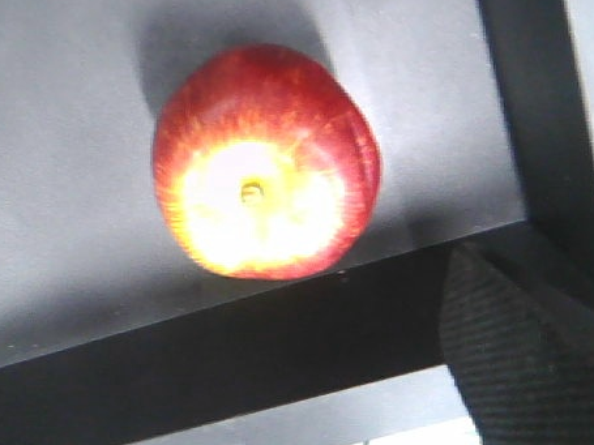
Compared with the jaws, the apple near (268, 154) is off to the right.
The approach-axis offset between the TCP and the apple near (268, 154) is 6.5 cm.
